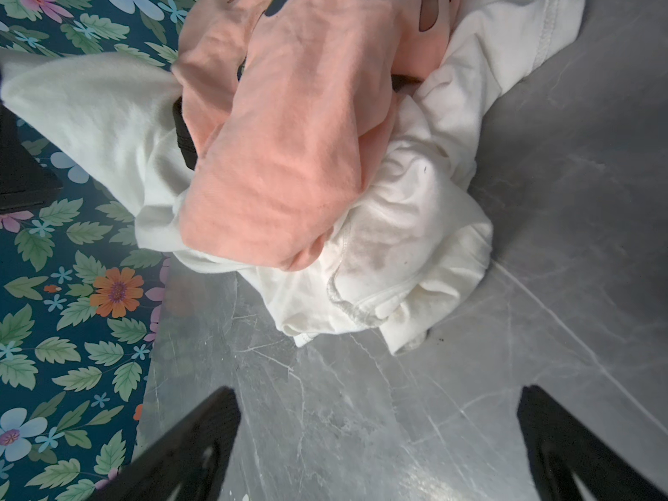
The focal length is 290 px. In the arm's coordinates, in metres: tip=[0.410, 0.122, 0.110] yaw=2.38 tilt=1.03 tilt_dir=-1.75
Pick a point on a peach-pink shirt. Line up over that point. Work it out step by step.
Peach-pink shirt: at (286, 158)
Where the gripper would land: (486, 375)
Gap right in the picture ≈ -0.043 m
Gap up in the picture ≈ 0.099 m
Picture right, in the arm's axes = (cos(yaw), sin(yaw)) = (cos(2.38), sin(2.38)) = (-0.724, 0.690)
Picture up, in the arm's axes = (-sin(yaw), cos(yaw)) = (-0.690, -0.724)
Move = gap right * picture right + gap up * picture up = -0.043 * (-0.724, 0.690) + 0.099 * (-0.690, -0.724) = (-0.037, -0.101) m
Target = tip + move = (0.410, 0.122) + (-0.037, -0.101) = (0.373, 0.021) m
Length of the move = sqrt((-0.037)^2 + (-0.101)^2) = 0.108 m
Already lined up (within 0.02 m)? 0.108 >= 0.02, so no
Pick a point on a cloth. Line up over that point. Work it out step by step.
Cloth: at (414, 254)
Where the gripper would land: (486, 375)
Gap right in the picture ≈ -0.001 m
Gap up in the picture ≈ 0.053 m
Picture right, in the arm's axes = (cos(yaw), sin(yaw)) = (cos(2.38), sin(2.38)) = (-0.724, 0.690)
Picture up, in the arm's axes = (-sin(yaw), cos(yaw)) = (-0.690, -0.724)
Move = gap right * picture right + gap up * picture up = -0.001 * (-0.724, 0.690) + 0.053 * (-0.690, -0.724) = (-0.036, -0.039) m
Target = tip + move = (0.410, 0.122) + (-0.036, -0.039) = (0.374, 0.083) m
Length of the move = sqrt((-0.036)^2 + (-0.039)^2) = 0.053 m
Already lined up (within 0.02 m)? 0.053 >= 0.02, so no
